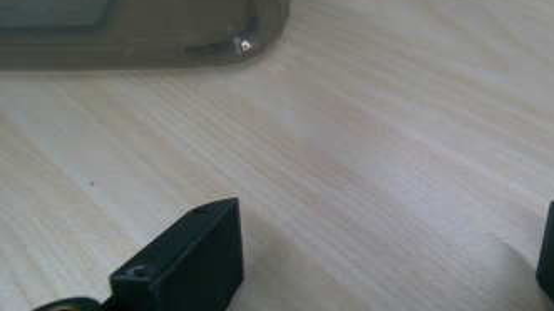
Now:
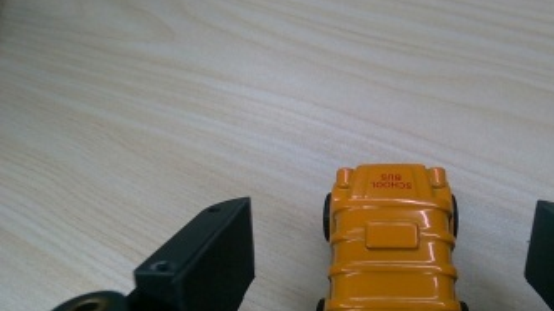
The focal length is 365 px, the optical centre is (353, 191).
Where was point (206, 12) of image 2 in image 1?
[541, 46]
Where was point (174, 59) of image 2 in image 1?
[516, 95]
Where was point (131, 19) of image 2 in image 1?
[445, 32]
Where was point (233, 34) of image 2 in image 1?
out of view
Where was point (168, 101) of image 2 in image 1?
[522, 149]
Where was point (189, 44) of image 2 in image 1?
[530, 81]
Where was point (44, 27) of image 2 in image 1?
[339, 20]
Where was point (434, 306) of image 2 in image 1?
out of view
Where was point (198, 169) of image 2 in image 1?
out of view
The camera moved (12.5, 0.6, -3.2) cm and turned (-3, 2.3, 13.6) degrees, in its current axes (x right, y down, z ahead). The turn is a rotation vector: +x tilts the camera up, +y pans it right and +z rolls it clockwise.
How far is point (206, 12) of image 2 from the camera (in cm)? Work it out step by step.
Match in image 1: (541, 46)
Lens distortion: small
With the camera's turn undone = (541, 46) rotated by (3, -2.3, -13.6) degrees = (486, -13)
Disparity in x = 486 − 206 = 280 px
Pixels from centre = 486 − 353 = 133 px
Depth = (focal length × move right − pixels from centre × move ahead) / disparity = (365 × 12.5 − 133 × (-3.2)) / 280 = (4562.5 − (-425.6)) / 280 = 4988.1 / 280 = 17.8 cm
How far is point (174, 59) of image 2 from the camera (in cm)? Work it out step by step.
Match in image 1: (516, 95)
Lens distortion: small
With the camera's turn undone = (516, 95) rotated by (3, -2.3, -13.6) degrees = (472, 42)
Disparity in x = 472 − 174 = 298 px
Pixels from centre = 472 − 353 = 119 px
Depth = (focal length × move right − pixels from centre × move ahead) / disparity = (365 × 12.5 − 119 × (-3.2)) / 298 = (4562.5 − (-380.8)) / 298 = 4943.3 / 298 = 16.6 cm
